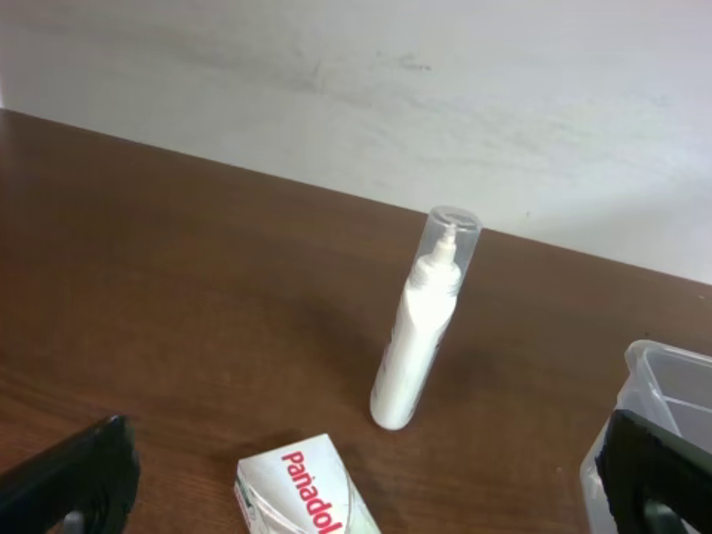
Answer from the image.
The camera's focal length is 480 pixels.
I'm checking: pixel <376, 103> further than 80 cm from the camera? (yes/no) no
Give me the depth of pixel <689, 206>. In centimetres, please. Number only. 57.3
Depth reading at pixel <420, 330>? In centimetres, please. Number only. 26.6
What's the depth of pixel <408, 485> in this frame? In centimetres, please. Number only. 27.8
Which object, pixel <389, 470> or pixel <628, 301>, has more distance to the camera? pixel <628, 301>
